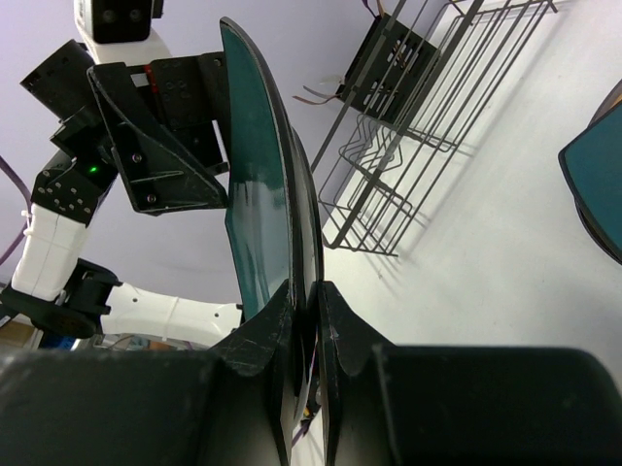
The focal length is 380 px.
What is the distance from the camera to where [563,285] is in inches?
12.54

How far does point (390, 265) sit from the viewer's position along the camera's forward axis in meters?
0.558

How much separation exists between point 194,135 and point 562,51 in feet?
1.346

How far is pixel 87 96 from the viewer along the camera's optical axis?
303mm

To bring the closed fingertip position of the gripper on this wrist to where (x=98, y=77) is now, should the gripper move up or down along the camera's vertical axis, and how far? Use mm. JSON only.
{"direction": "up", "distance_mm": 116}

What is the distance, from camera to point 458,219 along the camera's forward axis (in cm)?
46.4

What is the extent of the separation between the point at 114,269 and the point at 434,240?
687 mm

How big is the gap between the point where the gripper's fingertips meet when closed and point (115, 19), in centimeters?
23.3

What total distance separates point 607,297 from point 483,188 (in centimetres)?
19.1

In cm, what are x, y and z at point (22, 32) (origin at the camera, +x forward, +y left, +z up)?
(61.6, 46.3, 32.4)

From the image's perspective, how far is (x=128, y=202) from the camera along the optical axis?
0.784 m

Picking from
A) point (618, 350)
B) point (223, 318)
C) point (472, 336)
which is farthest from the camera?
point (223, 318)

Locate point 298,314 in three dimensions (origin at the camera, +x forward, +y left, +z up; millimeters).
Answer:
(115, 3, -25)

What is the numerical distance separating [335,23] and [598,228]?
24.14 inches

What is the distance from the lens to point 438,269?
46.3cm

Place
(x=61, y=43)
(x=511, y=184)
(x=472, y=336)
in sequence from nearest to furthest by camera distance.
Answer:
(x=472, y=336)
(x=511, y=184)
(x=61, y=43)

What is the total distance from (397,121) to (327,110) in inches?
6.22

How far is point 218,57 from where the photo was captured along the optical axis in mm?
285

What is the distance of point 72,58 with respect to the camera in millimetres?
293

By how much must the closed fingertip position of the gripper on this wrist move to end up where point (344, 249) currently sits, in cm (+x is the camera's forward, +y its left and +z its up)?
(55.6, -6.8, -1.3)

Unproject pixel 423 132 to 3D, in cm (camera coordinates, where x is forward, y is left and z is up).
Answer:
(61.0, -18.5, 15.8)

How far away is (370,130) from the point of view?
0.800 m

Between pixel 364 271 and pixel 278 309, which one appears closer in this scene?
pixel 278 309

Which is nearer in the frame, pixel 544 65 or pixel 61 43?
pixel 544 65

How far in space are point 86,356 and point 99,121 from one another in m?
0.342

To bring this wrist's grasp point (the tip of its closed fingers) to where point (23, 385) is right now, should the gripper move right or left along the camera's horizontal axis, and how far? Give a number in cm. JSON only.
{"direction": "left", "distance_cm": 2.4}
